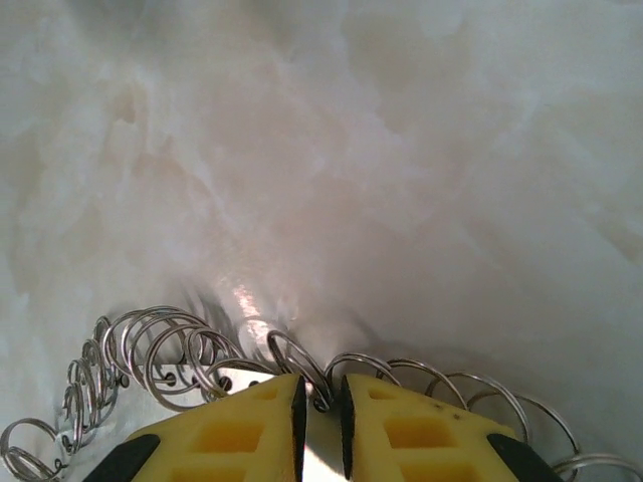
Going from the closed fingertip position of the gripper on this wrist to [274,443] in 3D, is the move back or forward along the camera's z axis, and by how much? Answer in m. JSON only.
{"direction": "back", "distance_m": 0.032}

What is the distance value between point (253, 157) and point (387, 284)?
5.2 cm

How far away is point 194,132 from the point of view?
12.2 centimetres

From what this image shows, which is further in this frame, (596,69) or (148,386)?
(148,386)

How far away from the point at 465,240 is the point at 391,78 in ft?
0.14

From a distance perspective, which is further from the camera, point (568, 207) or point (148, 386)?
point (148, 386)

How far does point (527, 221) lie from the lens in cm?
8.6

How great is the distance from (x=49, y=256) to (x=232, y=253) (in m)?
0.08

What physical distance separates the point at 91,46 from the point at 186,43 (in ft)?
0.14

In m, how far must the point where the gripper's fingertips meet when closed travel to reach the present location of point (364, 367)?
0.01

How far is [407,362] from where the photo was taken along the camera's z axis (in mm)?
94

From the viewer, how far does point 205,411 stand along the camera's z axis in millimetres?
72

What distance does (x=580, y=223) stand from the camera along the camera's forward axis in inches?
3.24

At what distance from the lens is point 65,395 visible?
0.14 meters

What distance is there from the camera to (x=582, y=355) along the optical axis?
0.267 ft

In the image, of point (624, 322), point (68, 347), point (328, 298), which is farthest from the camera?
point (68, 347)

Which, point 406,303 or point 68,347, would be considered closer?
point 406,303

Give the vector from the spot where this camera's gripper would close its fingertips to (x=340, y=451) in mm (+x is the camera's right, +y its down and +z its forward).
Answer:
(4, 17, 7)

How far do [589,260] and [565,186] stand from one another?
0.02 metres

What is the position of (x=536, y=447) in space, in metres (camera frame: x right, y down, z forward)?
(0.046, 0.044, 0.084)

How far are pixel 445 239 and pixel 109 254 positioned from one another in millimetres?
110

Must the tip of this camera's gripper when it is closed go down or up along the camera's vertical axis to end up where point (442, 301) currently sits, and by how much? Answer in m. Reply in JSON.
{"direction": "up", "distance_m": 0.022}

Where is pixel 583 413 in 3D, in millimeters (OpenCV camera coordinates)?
(54, 35, 81)

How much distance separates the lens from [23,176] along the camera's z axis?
0.15m

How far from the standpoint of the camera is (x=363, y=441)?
0.06 metres

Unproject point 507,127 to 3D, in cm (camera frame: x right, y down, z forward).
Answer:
(4.2, -2.7, 8.8)

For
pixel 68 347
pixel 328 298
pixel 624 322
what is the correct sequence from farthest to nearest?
pixel 68 347 → pixel 328 298 → pixel 624 322
